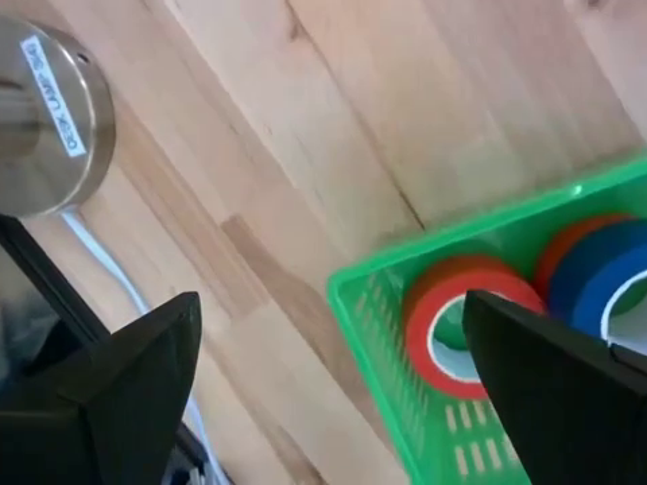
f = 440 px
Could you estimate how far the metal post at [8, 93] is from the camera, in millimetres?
Around 190 mm.
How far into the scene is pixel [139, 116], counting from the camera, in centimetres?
Around 21.4 cm.
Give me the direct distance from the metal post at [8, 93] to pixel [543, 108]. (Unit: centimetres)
Around 23.7 cm.
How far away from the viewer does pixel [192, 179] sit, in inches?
Around 8.6 in.
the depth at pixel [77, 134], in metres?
Around 0.204 m.
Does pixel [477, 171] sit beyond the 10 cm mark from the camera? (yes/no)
Yes.
